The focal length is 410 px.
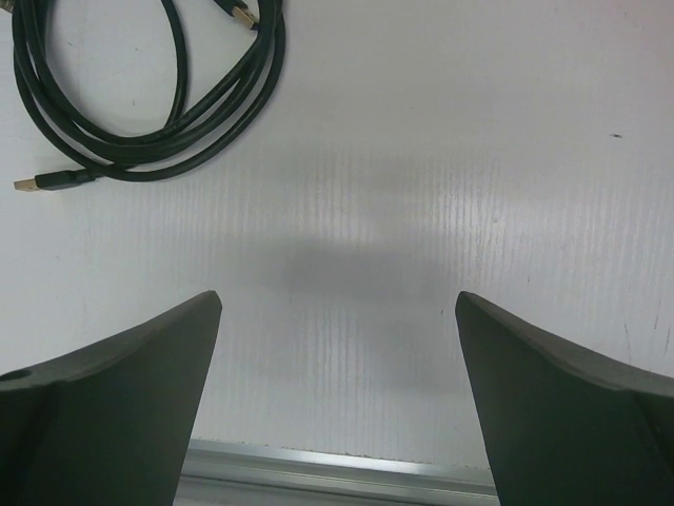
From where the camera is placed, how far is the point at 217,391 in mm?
236

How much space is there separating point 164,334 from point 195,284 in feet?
0.426

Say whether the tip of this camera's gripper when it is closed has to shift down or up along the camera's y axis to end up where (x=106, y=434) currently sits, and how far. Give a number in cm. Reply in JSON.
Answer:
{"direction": "down", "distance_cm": 1.7}

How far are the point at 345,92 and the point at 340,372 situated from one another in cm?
14.9

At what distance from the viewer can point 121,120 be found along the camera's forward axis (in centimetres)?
22.7

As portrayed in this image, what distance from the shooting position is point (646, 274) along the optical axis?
203mm

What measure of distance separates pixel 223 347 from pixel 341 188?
4.37 inches

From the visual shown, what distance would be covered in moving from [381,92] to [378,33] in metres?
0.029

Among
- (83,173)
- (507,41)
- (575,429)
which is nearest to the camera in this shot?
(575,429)

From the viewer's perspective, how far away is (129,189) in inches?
9.05

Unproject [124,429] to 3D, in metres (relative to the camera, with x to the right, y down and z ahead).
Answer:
(-0.046, 0.037, 0.087)

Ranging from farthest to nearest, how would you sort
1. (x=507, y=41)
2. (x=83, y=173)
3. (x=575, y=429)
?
(x=83, y=173)
(x=507, y=41)
(x=575, y=429)

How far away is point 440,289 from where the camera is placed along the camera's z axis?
0.216 m

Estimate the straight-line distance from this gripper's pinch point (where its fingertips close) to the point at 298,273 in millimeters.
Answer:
77

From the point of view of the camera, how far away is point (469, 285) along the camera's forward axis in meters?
0.214

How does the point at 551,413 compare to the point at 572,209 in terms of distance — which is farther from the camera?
the point at 572,209

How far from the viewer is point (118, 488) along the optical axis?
8.5cm

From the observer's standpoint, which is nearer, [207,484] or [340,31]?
[340,31]

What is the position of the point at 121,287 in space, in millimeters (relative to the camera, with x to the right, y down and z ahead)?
(-125, 17, 236)

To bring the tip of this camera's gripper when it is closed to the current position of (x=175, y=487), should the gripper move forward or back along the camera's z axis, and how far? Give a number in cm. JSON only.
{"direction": "back", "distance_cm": 3.6}

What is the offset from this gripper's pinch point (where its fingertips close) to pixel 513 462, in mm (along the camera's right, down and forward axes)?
(46, 34, -46)

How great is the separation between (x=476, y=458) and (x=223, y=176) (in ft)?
0.676

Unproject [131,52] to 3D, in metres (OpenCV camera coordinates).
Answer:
(-0.113, -0.113, 0.223)

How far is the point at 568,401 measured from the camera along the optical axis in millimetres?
78

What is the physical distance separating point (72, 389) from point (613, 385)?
0.093m

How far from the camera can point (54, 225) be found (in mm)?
237
